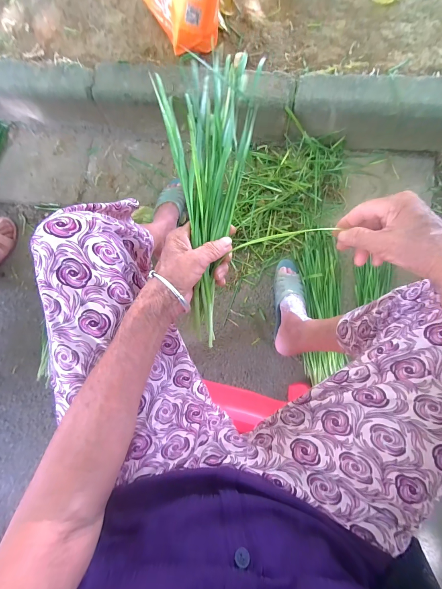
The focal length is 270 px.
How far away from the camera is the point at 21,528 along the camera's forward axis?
0.721ft

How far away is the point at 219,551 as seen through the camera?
0.229 metres

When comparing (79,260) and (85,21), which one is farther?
(85,21)

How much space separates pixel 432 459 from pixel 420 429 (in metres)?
0.028

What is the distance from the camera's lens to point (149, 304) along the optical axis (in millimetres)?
273

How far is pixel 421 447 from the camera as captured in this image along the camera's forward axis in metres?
0.261

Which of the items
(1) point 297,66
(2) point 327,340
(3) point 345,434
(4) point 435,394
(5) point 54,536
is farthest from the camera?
(1) point 297,66

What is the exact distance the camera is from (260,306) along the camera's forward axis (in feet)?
2.359

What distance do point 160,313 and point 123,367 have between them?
0.064 meters

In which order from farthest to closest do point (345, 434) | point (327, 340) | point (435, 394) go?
1. point (327, 340)
2. point (345, 434)
3. point (435, 394)

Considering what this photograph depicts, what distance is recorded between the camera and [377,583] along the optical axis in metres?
0.243

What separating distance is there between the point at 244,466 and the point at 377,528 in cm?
13.7

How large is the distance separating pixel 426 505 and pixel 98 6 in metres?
1.212

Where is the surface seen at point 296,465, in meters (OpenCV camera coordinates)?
(0.084, 0.189, 0.296)

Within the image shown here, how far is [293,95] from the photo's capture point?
63.4cm

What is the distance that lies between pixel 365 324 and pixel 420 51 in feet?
2.490

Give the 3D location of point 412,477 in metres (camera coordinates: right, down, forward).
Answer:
(0.185, 0.177, 0.259)

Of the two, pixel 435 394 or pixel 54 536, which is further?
pixel 435 394

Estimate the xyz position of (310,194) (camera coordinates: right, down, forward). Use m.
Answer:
(0.242, -0.270, 0.724)

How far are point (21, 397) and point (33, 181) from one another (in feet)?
1.981

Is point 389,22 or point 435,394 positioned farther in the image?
point 389,22

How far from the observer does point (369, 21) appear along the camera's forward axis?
2.235 feet

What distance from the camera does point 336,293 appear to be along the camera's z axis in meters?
0.700
